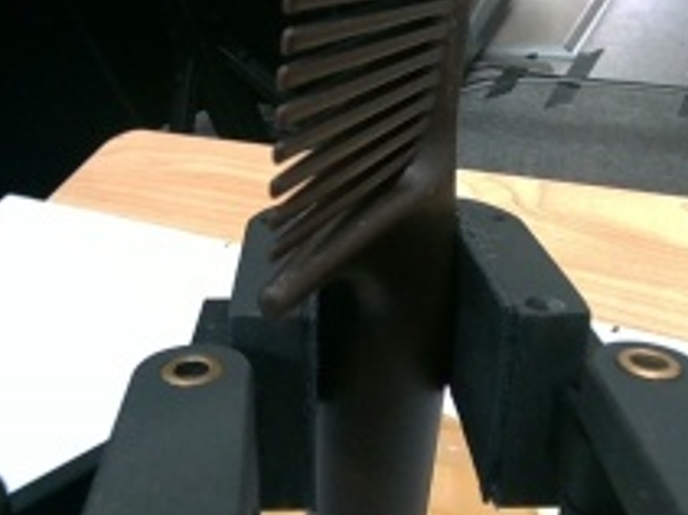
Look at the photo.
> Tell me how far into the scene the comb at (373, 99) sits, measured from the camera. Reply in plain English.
Estimated at 8.2 cm.
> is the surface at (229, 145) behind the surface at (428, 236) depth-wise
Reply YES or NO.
YES
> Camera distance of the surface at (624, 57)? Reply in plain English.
159.3 cm from the camera.
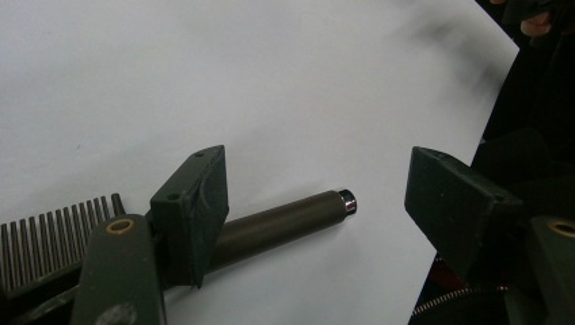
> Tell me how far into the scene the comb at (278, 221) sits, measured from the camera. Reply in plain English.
Estimated at 13.9 cm.
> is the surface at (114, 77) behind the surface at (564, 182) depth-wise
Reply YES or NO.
NO
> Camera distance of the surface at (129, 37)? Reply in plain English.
16.8 cm from the camera.
